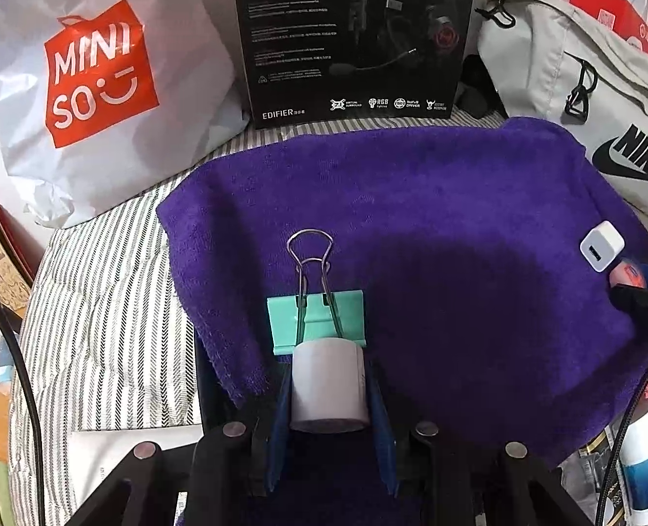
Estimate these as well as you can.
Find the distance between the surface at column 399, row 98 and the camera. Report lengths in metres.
Estimated at 0.263 m.
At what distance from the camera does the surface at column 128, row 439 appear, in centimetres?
Depth: 10.5 cm.
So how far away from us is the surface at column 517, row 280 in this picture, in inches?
Depth: 5.9 in.
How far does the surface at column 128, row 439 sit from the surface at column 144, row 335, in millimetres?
I'd say 60 mm.
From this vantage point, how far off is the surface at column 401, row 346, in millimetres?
Roughly 130 mm.
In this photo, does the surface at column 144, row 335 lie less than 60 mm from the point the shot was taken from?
no
